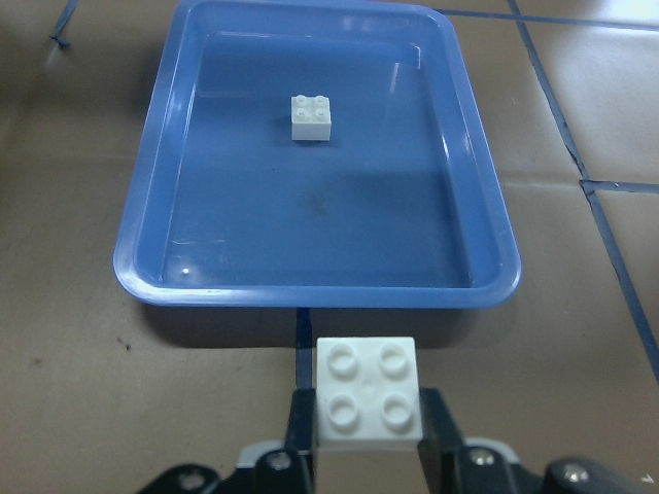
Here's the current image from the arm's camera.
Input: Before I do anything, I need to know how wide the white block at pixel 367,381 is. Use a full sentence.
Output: The real-world width of the white block at pixel 367,381 is close to 3.1 centimeters.
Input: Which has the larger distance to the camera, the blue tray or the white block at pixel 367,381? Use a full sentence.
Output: Of the blue tray and the white block at pixel 367,381, the camera is farther from the blue tray.
